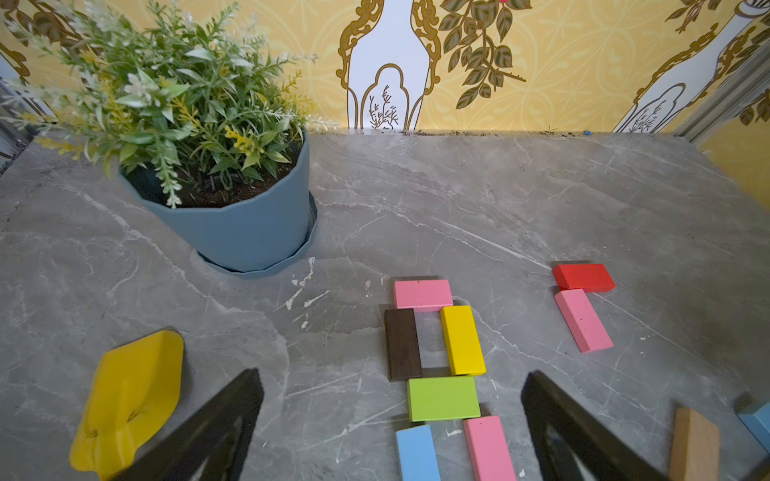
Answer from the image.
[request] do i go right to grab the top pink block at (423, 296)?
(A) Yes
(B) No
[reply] A
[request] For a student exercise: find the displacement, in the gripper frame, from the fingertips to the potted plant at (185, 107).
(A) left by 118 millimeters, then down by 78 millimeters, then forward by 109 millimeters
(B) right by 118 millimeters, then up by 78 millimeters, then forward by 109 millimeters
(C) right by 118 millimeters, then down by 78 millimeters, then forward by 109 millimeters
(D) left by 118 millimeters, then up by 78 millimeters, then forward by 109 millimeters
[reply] D
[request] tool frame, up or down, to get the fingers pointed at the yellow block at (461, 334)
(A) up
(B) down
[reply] B
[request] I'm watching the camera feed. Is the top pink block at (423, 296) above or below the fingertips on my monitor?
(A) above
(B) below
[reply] A
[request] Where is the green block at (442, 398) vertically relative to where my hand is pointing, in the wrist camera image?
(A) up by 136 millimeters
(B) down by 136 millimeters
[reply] B
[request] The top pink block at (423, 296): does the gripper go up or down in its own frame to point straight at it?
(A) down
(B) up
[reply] A
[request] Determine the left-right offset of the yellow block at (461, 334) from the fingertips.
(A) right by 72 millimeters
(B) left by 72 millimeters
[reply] A
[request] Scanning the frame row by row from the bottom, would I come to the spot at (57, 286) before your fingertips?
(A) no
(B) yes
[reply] A
